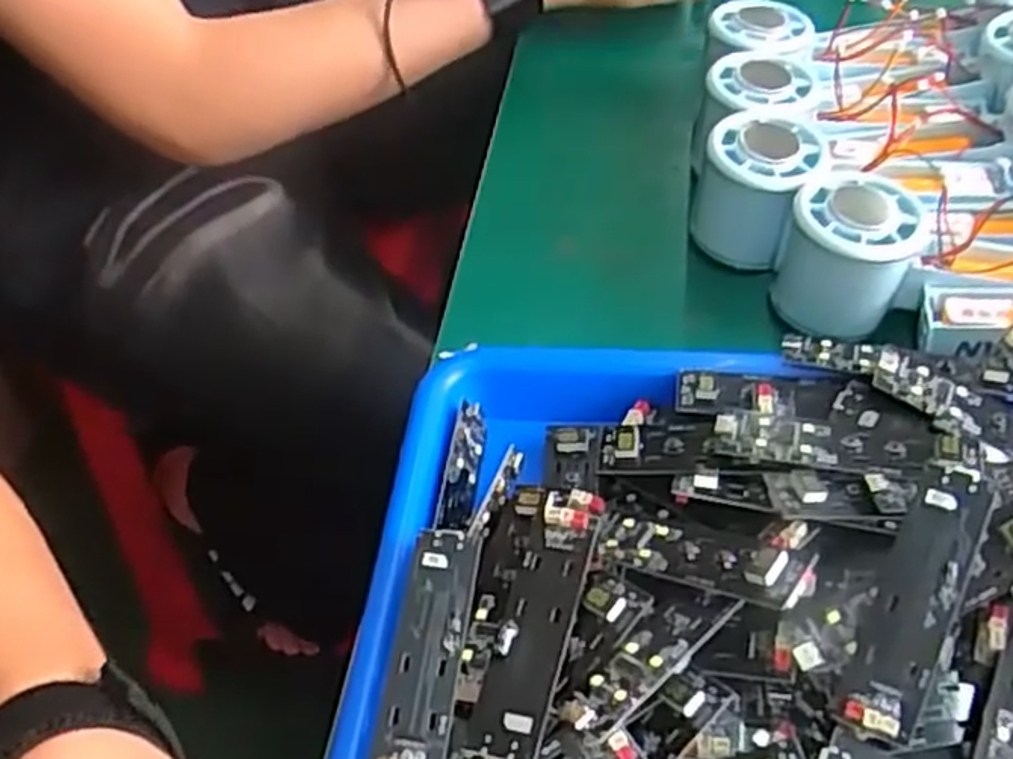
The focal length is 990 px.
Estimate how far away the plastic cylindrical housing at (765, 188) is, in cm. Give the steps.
Opposite edges: (759, 111), (759, 271)
Actual size ≈ 7.9 cm
Apparent size = 271 − 111 = 160 px
Distance from the camera = focal length × actual size ÷ apparent size = 990 × 7.9 ÷ 160 = 48.9 cm
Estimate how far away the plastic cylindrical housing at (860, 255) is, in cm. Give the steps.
Opposite edges: (873, 173), (829, 338)
Actual size ≈ 7.8 cm
Apparent size = √((873 − 829)² + (338 − 173)²) = 171 px
Distance from the camera = focal length × actual size ÷ apparent size = 990 × 7.8 ÷ 171 = 45.2 cm
